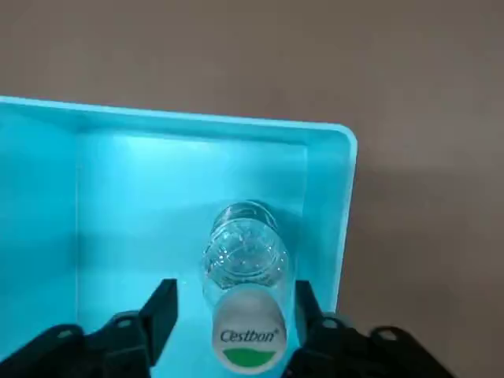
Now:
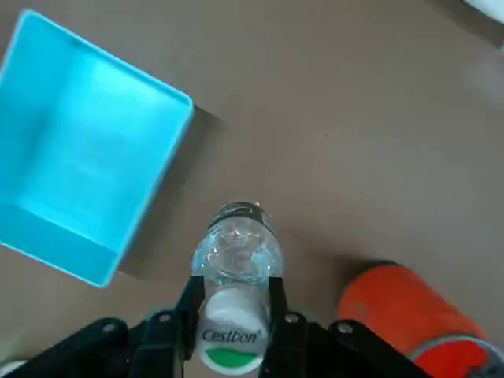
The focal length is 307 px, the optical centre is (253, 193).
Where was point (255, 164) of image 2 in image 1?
[441, 196]
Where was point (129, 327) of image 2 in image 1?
on the gripper
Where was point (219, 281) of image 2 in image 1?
moved
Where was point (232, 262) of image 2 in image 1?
moved
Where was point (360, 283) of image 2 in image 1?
out of view
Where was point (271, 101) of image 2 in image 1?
[431, 81]
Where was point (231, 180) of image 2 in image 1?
[410, 238]
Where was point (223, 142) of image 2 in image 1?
[375, 181]
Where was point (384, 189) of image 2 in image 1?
out of view
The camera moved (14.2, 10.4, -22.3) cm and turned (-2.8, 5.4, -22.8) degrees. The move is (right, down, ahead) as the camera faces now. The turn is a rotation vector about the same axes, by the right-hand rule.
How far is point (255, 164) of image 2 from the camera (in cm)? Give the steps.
In image 1: (441, 196)
Lens distortion: small
Without the rotation = (441, 196) rotated by (2.8, -5.4, 22.8) degrees = (391, 245)
Parallax in x = 391 - 255 = 136 px
Pixels from centre = 391 - 253 = 138 px
Depth = (focal length * move right - pixels from centre * move ahead) / parallax = (307 * 14.2 - 138 * (-22.3)) / 136 = (4359.4 - (-3077.4)) / 136 = 7436.8 / 136 = 54.7 cm
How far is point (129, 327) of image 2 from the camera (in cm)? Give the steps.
In image 1: it moves with the camera, so can't triangulate
Depth by eye: about 58.8 cm
